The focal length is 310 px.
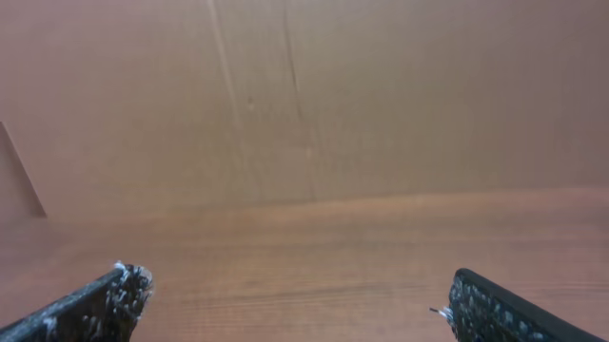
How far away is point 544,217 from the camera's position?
455 millimetres

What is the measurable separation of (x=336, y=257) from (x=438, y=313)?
0.527 ft

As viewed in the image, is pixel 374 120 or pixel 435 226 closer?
pixel 435 226

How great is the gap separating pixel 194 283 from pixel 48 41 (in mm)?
654

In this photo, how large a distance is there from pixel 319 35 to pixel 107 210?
71.6cm

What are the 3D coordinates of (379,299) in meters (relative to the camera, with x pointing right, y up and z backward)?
(0.092, -0.156, -0.366)

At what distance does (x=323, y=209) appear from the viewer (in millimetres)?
613

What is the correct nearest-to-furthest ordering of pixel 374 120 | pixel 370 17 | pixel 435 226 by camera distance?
pixel 435 226, pixel 370 17, pixel 374 120

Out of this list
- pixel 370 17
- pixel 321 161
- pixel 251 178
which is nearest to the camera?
pixel 370 17

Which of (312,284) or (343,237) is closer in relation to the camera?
(312,284)

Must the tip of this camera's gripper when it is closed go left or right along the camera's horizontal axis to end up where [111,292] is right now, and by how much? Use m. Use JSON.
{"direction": "left", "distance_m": 0.047}

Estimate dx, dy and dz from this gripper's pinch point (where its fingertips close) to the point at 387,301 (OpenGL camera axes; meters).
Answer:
(0.101, -0.121, -0.266)

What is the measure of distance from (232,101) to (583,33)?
59.1cm

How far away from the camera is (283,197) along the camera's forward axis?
2.229ft

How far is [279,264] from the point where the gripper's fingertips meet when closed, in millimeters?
392

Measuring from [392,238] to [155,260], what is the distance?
1.347 ft

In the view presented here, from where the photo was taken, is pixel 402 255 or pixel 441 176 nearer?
pixel 402 255

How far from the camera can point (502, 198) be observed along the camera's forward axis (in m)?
0.525

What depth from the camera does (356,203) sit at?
609 mm

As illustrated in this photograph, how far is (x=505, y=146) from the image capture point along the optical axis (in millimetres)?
536

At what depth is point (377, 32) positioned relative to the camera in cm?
52.3

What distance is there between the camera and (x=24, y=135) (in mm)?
810

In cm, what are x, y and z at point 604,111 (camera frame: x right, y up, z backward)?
(47.8, 9.1, -48.3)

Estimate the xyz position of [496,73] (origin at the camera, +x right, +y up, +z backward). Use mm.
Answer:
(318, 157, -501)

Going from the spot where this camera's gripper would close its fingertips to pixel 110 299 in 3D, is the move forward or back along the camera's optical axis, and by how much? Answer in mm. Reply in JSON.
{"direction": "back", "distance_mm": 20}

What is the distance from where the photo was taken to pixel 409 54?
0.522 meters

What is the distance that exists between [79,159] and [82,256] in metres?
0.296
